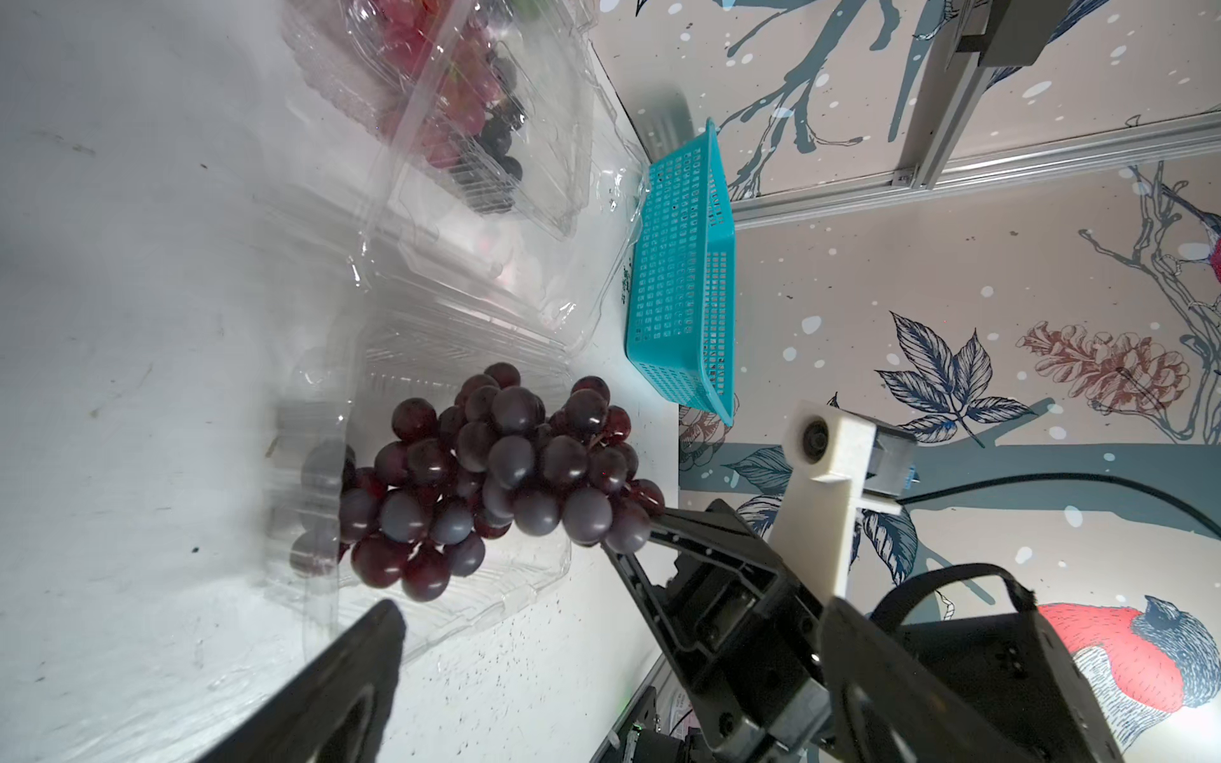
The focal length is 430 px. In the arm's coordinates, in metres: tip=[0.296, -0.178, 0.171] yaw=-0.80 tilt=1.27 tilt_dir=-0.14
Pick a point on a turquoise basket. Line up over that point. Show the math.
Turquoise basket: pixel (680, 316)
Where the gripper would land: (202, 553)
Error right in the image ~ 0.390 m
Error up in the image ~ 0.175 m
Image right, in the arm's axes = (cos(yaw), sin(yaw)) = (cos(-0.80), sin(-0.80)) = (0.697, -0.717)
Image up, in the arm's axes = (-sin(yaw), cos(yaw)) = (0.717, 0.697)
Move = error right * image right + error up * image up = 0.390 * (0.697, -0.717) + 0.175 * (0.717, 0.697) = (0.397, -0.158) m
New position = tip + move = (0.296, -0.178) + (0.397, -0.158) = (0.693, -0.336) m
Length of the move = sqrt(0.397**2 + (-0.158)**2) = 0.427 m
Lined up before moving (within 0.02 m)? 0.427 >= 0.02, so no
